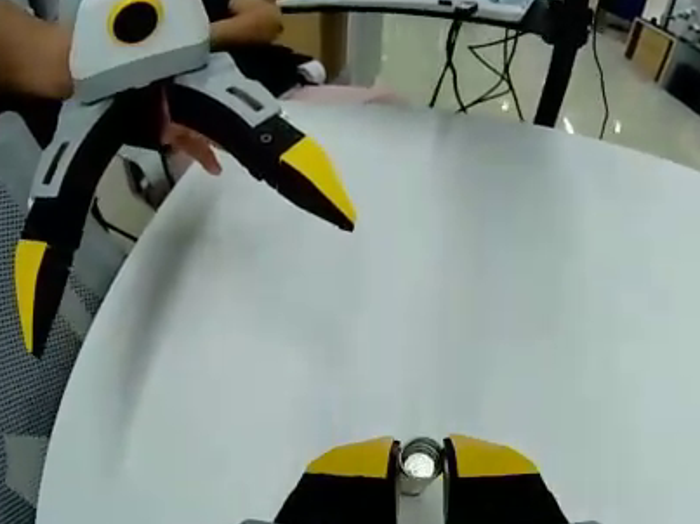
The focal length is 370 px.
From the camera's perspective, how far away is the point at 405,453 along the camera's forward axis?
0.361 ft

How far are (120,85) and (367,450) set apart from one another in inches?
7.70

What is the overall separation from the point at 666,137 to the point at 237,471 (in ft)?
11.562

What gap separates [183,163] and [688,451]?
0.883m

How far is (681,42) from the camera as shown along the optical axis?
2.419 m

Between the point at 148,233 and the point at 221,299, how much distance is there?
0.115m

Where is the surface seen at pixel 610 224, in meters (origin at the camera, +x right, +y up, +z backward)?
(0.236, 0.038, -0.276)

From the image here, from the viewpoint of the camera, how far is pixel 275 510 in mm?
152

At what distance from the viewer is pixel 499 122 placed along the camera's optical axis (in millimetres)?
395

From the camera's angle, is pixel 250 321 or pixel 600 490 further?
pixel 250 321

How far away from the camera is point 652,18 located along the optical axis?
297.8cm

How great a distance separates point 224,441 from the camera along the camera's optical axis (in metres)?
0.178

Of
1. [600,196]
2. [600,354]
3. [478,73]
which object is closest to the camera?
[600,354]

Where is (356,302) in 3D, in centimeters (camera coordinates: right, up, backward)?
(0.4, -2.6, -23.5)

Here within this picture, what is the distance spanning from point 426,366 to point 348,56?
84.56 inches

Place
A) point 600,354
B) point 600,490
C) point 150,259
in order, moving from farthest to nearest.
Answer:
point 150,259, point 600,354, point 600,490

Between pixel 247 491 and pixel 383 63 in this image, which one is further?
pixel 383 63

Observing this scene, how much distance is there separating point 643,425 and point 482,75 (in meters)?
2.839

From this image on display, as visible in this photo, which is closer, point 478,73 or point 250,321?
point 250,321

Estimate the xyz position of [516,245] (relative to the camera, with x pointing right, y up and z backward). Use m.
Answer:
(0.127, 0.014, -0.262)

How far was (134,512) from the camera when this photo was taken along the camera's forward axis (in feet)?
0.479

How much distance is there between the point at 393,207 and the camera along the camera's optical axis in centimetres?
29.5

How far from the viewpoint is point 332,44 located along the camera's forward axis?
1751mm
